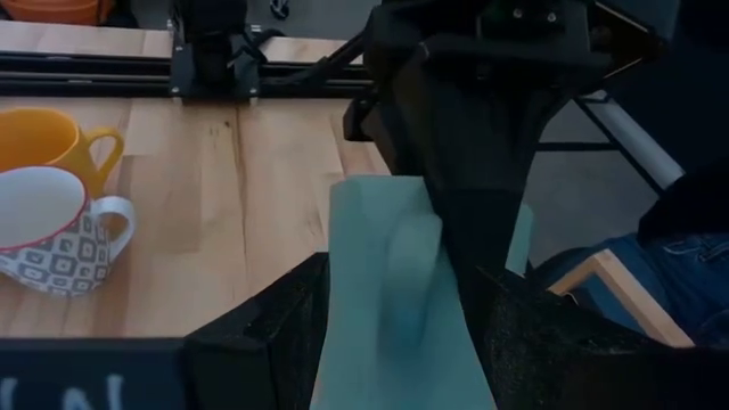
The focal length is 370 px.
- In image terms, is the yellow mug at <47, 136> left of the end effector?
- Yes
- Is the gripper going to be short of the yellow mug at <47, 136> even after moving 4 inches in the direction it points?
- Yes
